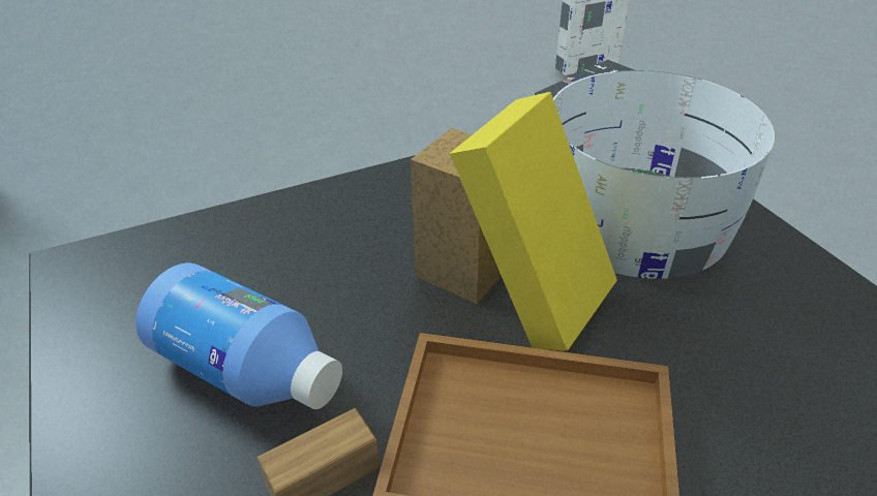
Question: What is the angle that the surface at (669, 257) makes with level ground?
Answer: around 83 degrees

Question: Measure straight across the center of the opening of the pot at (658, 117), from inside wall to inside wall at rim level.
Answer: around 155 millimeters

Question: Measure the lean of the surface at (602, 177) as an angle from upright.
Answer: around 0 degrees

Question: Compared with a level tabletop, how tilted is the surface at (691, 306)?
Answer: around 0 degrees

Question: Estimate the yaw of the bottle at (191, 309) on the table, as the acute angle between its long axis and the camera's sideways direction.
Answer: around 31 degrees

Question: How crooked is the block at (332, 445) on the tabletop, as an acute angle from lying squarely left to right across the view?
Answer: around 33 degrees

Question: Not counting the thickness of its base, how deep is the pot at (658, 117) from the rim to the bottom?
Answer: around 90 millimeters

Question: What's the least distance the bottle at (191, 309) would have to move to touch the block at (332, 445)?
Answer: around 15 millimeters

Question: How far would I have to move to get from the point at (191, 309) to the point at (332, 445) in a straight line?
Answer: around 118 millimeters

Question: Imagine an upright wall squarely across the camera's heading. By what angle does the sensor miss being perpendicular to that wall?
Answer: around 50 degrees

